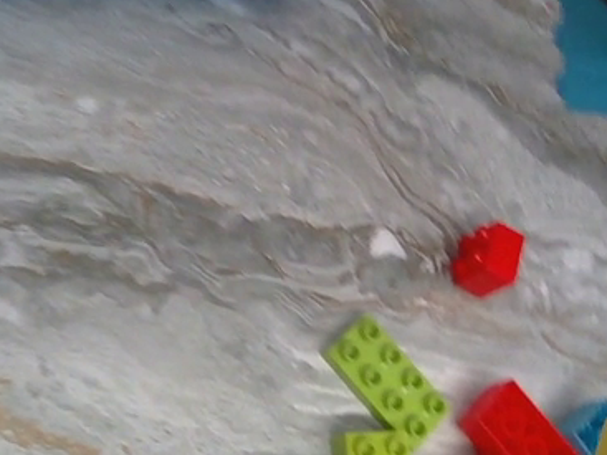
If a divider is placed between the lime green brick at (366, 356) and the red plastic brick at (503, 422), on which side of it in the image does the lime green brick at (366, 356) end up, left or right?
Left.
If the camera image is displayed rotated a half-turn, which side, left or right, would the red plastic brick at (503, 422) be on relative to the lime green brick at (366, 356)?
Left.
